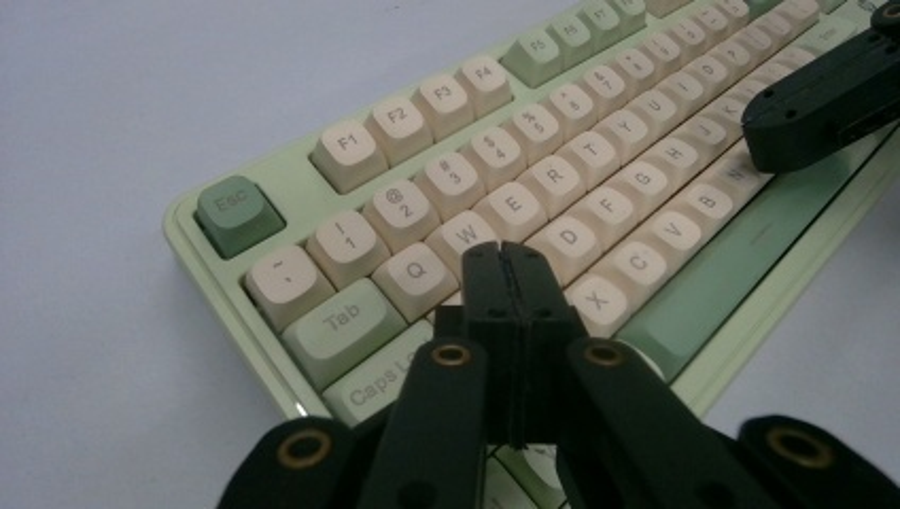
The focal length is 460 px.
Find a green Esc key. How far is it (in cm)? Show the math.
Position in the image: (238, 217)
Opposite edges: (217, 182), (254, 244)
Apparent span = sqrt((254 - 217)**2 + (244 - 182)**2) = 72 px
Physical span ~ 2.0 cm
Distance = focal length * physical span / apparent span = 460 * 2.0 / 72 = 12.8 cm
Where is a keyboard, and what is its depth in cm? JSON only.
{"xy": [561, 147], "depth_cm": 15.8}
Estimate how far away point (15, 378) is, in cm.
13.4
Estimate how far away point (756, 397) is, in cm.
14.4
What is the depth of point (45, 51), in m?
0.213
